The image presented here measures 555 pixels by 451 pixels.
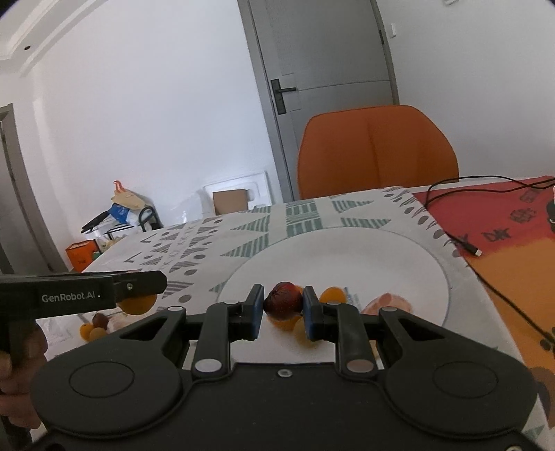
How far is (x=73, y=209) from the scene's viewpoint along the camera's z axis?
6.283 ft

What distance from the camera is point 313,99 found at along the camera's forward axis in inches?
58.60

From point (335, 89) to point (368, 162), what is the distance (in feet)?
3.304

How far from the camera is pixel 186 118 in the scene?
157.4 cm

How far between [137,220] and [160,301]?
5.364 ft

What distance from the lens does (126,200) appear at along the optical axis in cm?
171.0

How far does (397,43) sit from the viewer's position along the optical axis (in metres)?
1.147

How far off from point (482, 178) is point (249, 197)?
1.486 metres

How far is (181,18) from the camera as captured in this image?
4.059 ft

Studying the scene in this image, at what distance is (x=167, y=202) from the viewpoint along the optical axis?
184.9 cm

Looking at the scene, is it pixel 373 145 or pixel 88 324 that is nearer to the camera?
pixel 88 324

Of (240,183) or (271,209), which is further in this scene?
(240,183)

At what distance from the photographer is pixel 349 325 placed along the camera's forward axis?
0.079 m

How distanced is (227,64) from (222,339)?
1770mm

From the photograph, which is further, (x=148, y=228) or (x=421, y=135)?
(x=148, y=228)

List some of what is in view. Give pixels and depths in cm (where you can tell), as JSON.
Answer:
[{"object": "white plate", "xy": [347, 257], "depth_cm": 28.4}, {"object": "black cable", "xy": [461, 243]}, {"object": "pink fruit", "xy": [385, 301]}, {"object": "dark red fruit", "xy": [283, 301], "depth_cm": 11.8}]

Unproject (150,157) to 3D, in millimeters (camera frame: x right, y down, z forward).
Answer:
(-1010, -539, 1699)

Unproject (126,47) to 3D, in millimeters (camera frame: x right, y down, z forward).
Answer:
(-1193, -1371, 1303)
